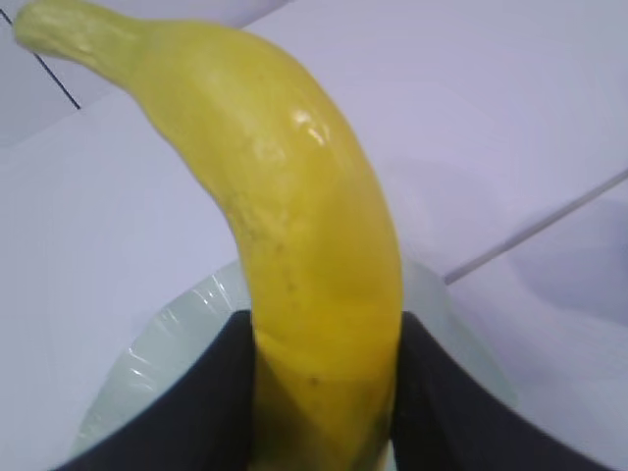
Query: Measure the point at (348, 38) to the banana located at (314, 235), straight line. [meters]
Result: 0.554 meters.
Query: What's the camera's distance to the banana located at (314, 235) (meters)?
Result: 0.093 meters.
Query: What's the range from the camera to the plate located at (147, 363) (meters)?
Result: 0.282 meters.
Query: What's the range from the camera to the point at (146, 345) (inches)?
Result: 11.2 inches.
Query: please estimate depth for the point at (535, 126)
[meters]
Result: 0.381 meters.
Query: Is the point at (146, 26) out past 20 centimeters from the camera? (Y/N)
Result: N.
